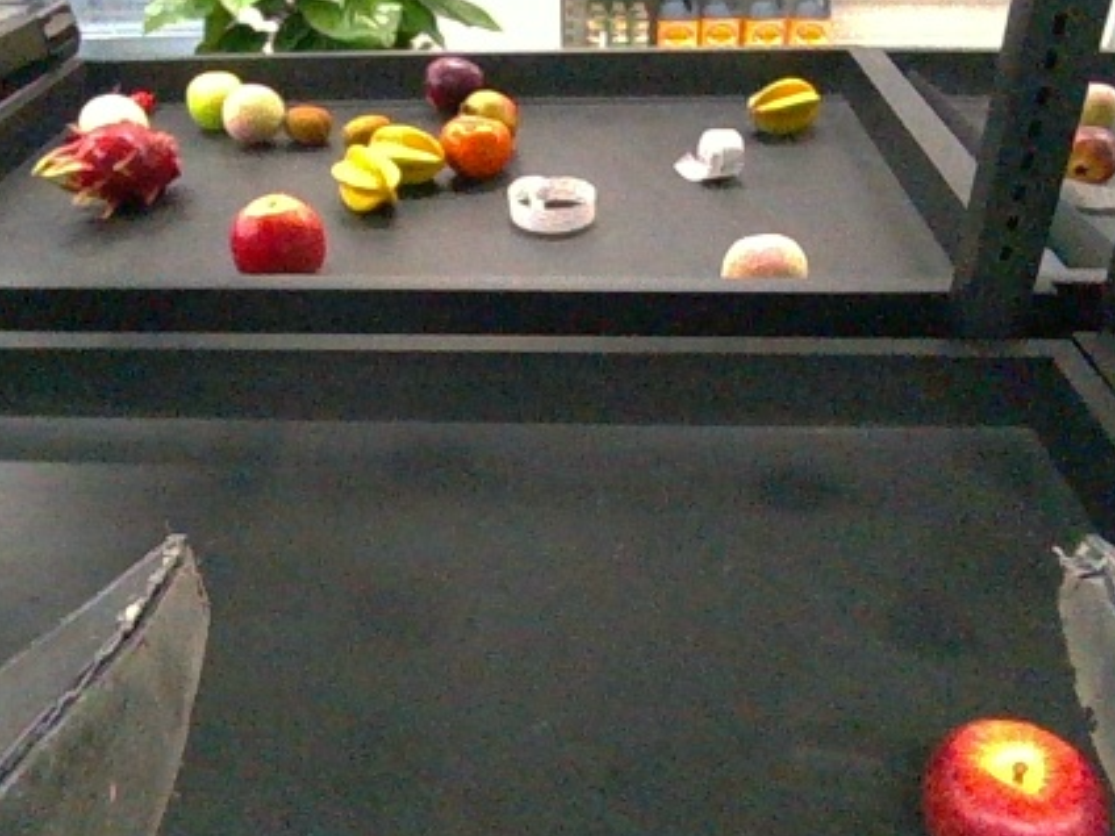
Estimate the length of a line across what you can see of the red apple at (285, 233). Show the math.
Real size ≈ 8.7 cm
Edge pixels: (232, 233), (324, 233)
Size in pixels = 324 − 232 = 92 px
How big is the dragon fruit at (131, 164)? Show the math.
Real size ≈ 13.6 cm
Edge pixels: (56, 181), (177, 155)
Size in pixels = √((177 − 56)² + (181 − 155)²) = 124 px
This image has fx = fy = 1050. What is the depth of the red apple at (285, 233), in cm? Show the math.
Depth = focal length × real size / size in pixels = 1050 × 8.7 / 92 = 99.3 cm
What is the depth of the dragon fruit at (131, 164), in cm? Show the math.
Depth = focal length × real size / size in pixels = 1050 × 13.6 / 124 = 115.2 cm
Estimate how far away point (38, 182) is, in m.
1.259
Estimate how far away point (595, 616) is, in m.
0.656
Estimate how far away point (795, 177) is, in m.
1.247
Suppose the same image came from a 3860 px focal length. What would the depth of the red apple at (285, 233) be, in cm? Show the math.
Depth = focal length × real size / size in pixels = 3860 × 8.7 / 92 = 365.0 cm
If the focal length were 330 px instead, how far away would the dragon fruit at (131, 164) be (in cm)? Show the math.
Depth = focal length × real size / size in pixels = 330 × 13.6 / 124 = 36.2 cm
